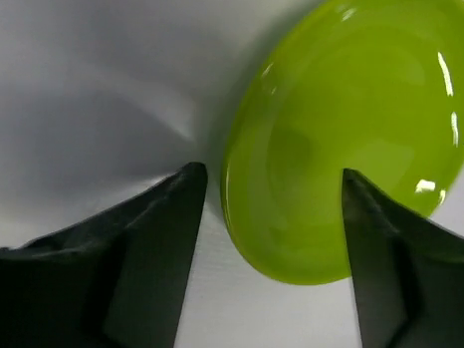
The lime green plate at (357, 122) lies to the gripper's right.
The gripper's remaining advance to be level with the lime green plate at (357, 122) is 0.037 meters.
